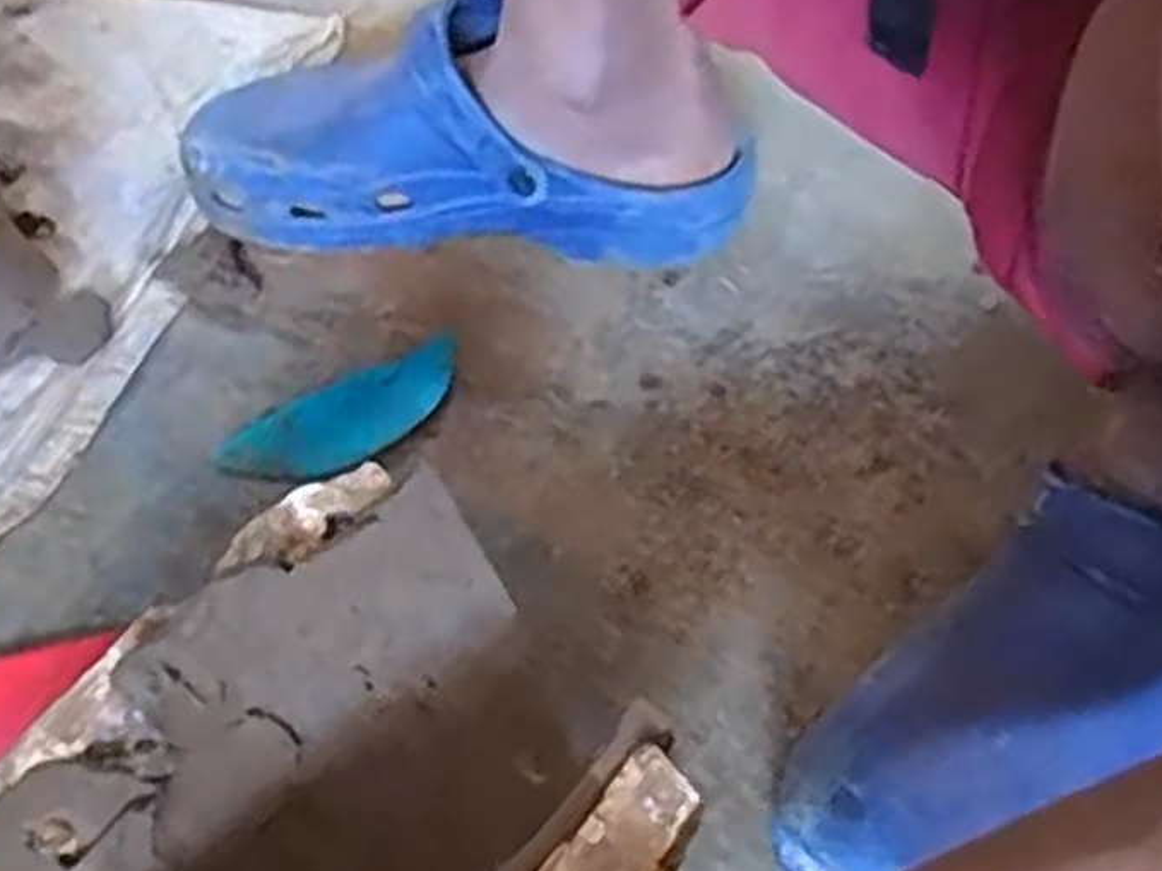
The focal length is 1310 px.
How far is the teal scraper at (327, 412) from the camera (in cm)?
58.9
